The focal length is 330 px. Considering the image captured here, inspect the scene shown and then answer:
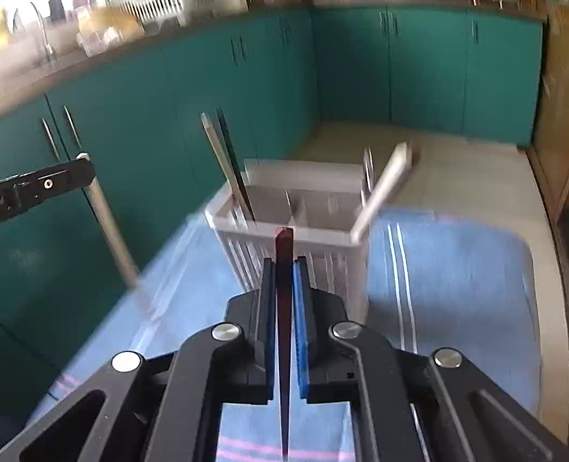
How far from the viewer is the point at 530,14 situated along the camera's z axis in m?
0.980

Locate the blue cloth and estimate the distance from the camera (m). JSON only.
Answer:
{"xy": [451, 276], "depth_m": 0.390}

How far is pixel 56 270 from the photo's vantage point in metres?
0.645

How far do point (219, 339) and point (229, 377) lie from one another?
10 mm

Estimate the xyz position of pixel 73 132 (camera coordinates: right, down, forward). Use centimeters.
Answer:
(-48.3, -20.7, 61.0)

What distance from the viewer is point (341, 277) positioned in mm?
295

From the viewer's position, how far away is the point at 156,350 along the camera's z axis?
36.9cm

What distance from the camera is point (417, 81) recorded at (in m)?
1.502

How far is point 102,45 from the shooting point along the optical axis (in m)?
0.825

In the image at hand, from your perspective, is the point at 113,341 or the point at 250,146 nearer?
the point at 113,341

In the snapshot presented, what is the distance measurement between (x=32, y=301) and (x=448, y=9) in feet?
6.388

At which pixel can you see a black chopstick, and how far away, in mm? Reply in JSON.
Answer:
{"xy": [236, 171], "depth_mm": 330}

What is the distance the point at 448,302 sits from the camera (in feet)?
1.192

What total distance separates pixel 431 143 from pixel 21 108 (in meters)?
1.789

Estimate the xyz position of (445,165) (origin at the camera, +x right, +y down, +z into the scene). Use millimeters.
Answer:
(796, -302, 1456)

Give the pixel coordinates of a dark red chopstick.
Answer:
[284,319]

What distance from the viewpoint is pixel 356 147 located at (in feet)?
5.502

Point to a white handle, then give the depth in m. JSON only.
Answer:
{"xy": [384, 191], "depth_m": 0.193}

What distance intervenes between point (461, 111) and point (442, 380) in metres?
1.828

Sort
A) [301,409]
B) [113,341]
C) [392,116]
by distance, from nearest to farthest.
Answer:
[301,409] → [113,341] → [392,116]

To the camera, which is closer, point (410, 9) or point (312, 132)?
point (410, 9)

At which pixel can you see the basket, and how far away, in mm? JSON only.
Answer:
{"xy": [326, 245], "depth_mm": 267}
